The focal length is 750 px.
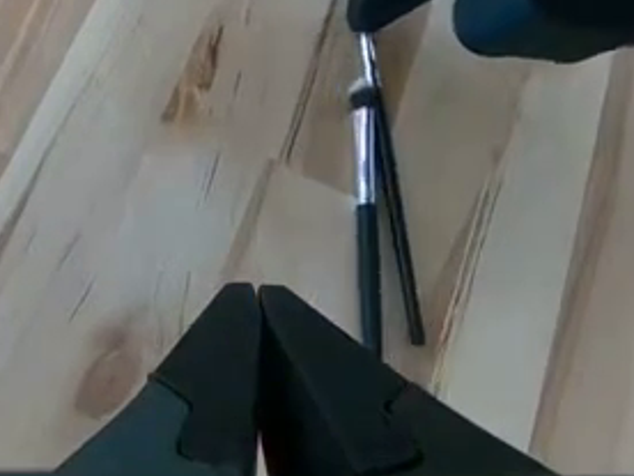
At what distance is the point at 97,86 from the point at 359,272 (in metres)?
0.125

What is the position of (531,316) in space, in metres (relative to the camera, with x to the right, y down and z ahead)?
(0.083, 0.030, 0.315)

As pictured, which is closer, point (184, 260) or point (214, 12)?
point (184, 260)

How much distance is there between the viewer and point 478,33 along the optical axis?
0.205 meters

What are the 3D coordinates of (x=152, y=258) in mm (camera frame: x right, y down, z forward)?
(-61, 8, 270)

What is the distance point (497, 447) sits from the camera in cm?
6.8

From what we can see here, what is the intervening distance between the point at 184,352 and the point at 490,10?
153mm

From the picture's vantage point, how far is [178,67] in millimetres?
291

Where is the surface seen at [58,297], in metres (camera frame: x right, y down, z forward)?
(-0.092, 0.021, 0.255)

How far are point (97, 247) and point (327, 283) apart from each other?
88mm

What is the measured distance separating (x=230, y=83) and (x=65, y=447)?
0.495ft

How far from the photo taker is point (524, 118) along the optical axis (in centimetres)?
33.7

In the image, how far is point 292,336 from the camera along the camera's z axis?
0.291 feet

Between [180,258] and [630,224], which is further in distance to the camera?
[630,224]

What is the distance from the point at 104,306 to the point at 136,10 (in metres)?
0.121

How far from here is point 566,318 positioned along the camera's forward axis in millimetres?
319

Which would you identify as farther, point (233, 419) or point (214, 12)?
point (214, 12)

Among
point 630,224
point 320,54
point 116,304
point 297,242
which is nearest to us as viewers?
point 116,304

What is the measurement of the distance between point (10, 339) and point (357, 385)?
20.4 cm

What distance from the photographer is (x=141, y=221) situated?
272mm

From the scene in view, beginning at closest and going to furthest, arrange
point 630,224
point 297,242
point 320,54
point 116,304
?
point 116,304
point 297,242
point 320,54
point 630,224

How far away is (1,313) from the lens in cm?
24.8

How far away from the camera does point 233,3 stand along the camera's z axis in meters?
0.306
